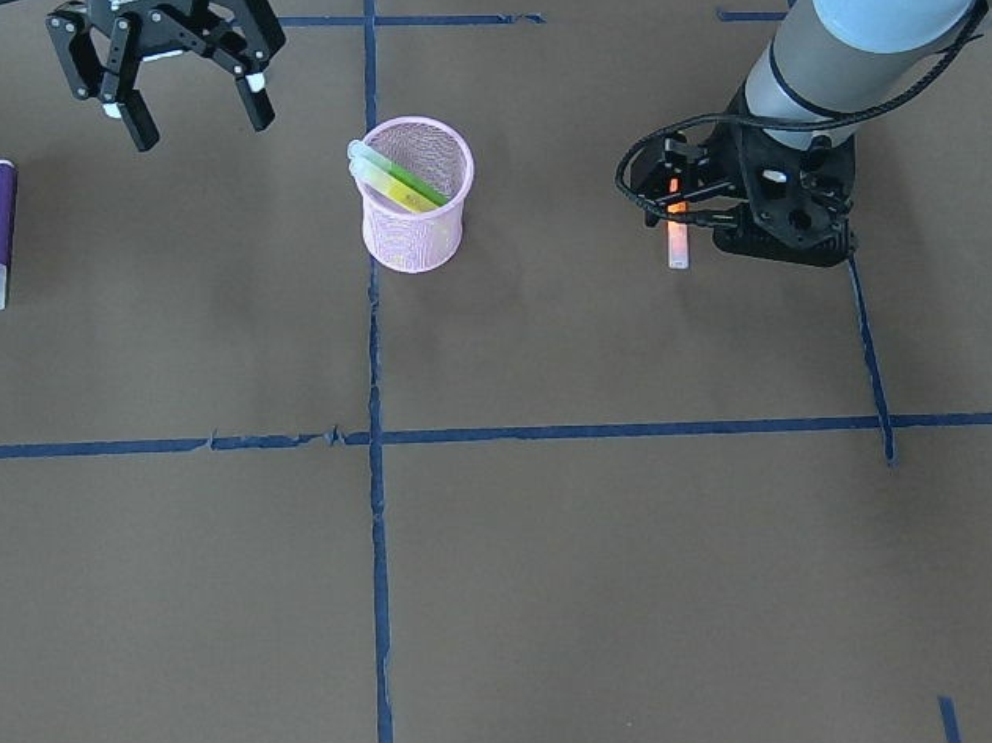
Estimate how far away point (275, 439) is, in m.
0.833
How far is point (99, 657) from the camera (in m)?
0.761
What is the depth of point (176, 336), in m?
0.861
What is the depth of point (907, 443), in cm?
85.1
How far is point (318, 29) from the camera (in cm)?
99.2
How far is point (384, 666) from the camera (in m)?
0.767
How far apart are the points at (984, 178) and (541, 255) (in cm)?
40.6
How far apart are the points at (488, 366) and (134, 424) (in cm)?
27.8
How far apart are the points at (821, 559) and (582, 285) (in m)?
0.280
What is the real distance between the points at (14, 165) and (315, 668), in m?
0.481
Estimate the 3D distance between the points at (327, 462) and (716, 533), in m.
0.297
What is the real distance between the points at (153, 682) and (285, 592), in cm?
10.7
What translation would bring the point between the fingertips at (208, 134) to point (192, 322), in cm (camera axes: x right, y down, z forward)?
-4.4, 12.9, 13.9
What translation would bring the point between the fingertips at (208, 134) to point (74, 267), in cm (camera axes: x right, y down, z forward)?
-14.2, 8.4, 15.1
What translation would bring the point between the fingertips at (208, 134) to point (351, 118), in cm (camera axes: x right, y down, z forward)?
7.6, -4.9, 22.0
